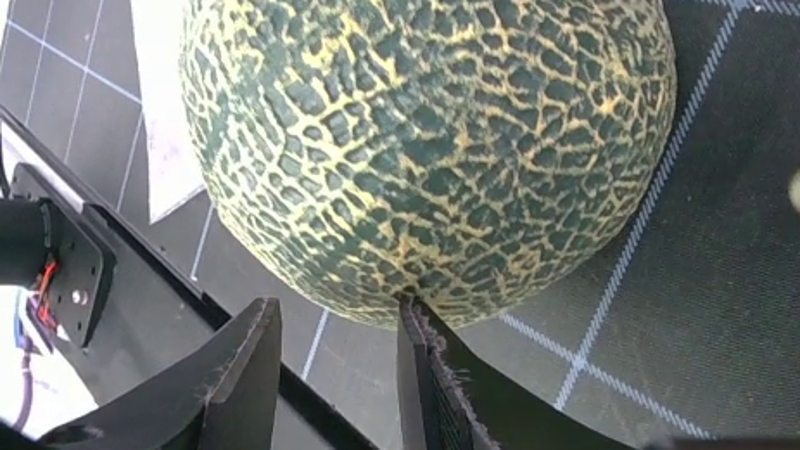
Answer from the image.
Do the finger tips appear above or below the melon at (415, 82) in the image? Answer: Below
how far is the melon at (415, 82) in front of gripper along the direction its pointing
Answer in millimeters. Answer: 18mm
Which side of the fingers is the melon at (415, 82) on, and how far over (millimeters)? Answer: Right 15mm
